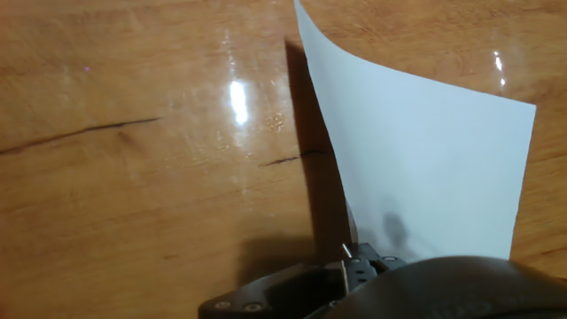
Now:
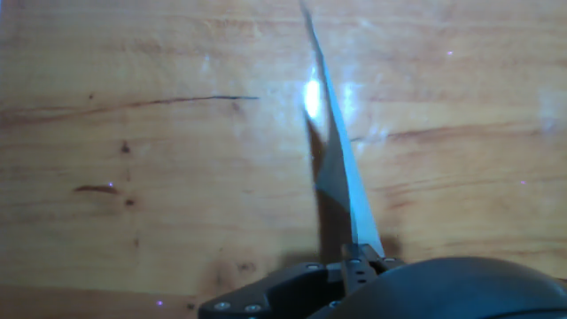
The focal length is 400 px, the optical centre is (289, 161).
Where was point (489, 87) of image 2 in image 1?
[464, 51]
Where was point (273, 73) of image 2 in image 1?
[172, 80]
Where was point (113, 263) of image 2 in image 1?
out of view
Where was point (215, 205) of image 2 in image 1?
[123, 287]
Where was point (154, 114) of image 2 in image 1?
[0, 172]
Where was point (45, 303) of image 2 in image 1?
out of view
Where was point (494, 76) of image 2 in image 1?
[468, 36]
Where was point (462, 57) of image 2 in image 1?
[423, 16]
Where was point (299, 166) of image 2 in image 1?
[235, 204]
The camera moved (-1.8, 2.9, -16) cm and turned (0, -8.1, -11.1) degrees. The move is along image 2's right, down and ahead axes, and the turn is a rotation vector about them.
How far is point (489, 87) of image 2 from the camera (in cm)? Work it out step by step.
Match in image 1: (464, 51)
Lens distortion: small
With the camera's turn undone = (464, 51) rotated by (0, 8.1, 11.1) degrees = (556, 87)
Parallax in x = 556 - 489 = 67 px
Pixels from centre = 556 - 289 = 267 px
Depth = (focal length * move right - pixels from centre * move ahead) / parallax = (400 * (-1.8) - 267 * (-16)) / 67 = (-720 - (-4272)) / 67 = 3552 / 67 = 53.0 cm
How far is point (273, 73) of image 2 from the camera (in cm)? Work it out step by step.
Match in image 1: (172, 80)
Lens distortion: small
With the camera's turn undone = (172, 80) rotated by (0, 8.1, 11.1) degrees = (248, 67)
Parallax in x = 248 - 273 = -25 px
Pixels from centre = 248 - 289 = -41 px
Depth = (focal length * move right - pixels from centre * move ahead) / parallax = (400 * (-1.8) - (-41) * (-16)) / (-25) = (-720 - 656) / (-25) = -1376 / (-25) = 55.0 cm
